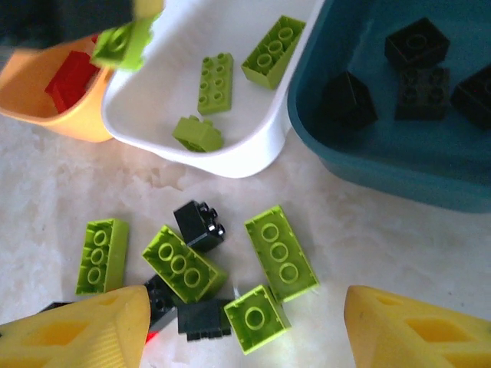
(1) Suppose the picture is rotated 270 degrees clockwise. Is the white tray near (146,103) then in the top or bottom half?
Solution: Bottom.
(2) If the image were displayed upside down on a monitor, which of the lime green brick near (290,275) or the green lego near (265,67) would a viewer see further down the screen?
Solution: The green lego.
